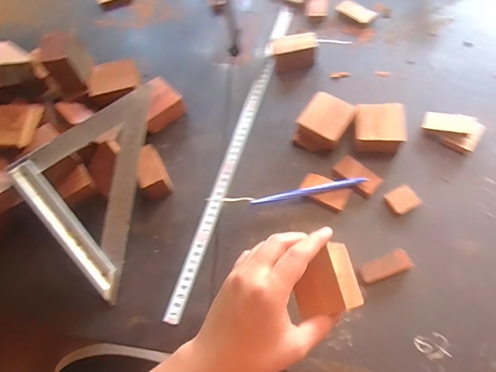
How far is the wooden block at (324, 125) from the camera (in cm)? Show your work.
Edge pixels: (338, 98), (304, 149)
Physical size ≈ 7.9 cm
Size in the image = sqrt((338 - 304)^2 + (149 - 98)^2) = 61 px
Focal length ≈ 380 px
Depth = focal length * physical size / size in the image = 380 * 7.9 / 61 = 49.2 cm
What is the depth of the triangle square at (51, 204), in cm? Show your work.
Edge pixels: (112, 103), (112, 304)
Physical size ≈ 23.0 cm
Size in the image = 304 - 103 = 201 px
Depth = focal length * physical size / size in the image = 380 * 23.0 / 201 = 43.5 cm
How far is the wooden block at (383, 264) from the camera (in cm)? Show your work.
Edge pixels: (360, 278), (409, 256)
Physical size ≈ 5.9 cm
Size in the image = sqrt((409 - 360)^2 + (278 - 256)^2) = 54 px
Depth = focal length * physical size / size in the image = 380 * 5.9 / 54 = 41.5 cm
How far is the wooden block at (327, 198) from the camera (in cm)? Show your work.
Edge pixels: (302, 181), (346, 204)
Physical size ≈ 6.0 cm
Size in the image = sqrt((346 - 302)^2 + (204 - 181)^2) = 50 px
Depth = focal length * physical size / size in the image = 380 * 6.0 / 50 = 45.6 cm
